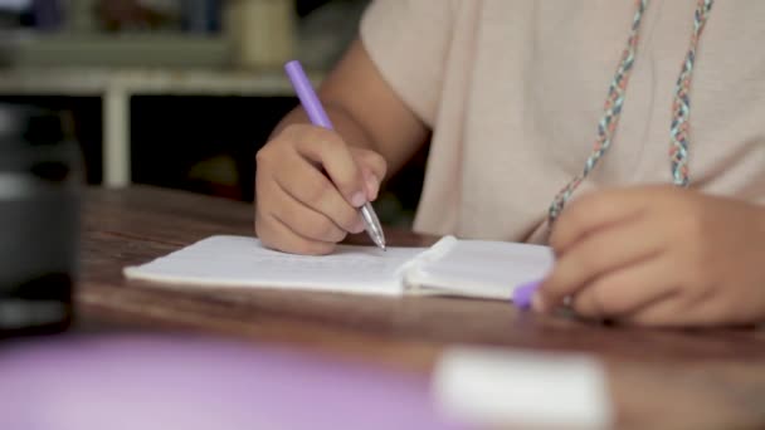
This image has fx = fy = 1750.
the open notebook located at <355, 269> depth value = 1.034 meters.
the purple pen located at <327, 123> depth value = 1.199 meters.
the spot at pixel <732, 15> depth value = 1.211 meters.
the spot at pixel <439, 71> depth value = 1.438 meters.
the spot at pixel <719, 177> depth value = 1.208 meters.
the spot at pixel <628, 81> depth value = 1.249 meters.
